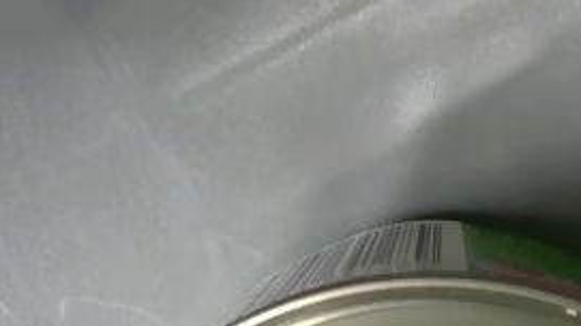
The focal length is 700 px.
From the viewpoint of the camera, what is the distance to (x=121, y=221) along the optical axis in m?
0.103

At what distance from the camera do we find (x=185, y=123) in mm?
99

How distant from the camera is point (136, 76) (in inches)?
3.93

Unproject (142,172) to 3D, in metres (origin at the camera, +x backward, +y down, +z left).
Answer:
(-0.101, 0.001, 0.019)

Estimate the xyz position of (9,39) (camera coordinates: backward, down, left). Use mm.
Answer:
(-103, -16, 36)

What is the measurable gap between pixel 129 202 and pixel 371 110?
1.41 inches

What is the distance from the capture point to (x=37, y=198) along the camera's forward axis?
10.5 centimetres

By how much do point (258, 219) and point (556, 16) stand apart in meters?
0.049

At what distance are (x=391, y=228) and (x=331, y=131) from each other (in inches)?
0.62

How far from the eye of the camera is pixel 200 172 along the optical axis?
0.100 meters

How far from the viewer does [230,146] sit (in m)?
0.098

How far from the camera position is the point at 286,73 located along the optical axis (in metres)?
0.096

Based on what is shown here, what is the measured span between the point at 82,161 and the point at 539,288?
6.7cm

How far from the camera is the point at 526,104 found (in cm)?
8.9

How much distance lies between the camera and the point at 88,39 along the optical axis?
100 mm

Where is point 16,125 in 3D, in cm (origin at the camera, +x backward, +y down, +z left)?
(-10.4, -0.5, 3.6)

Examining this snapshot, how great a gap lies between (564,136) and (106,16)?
0.207 ft
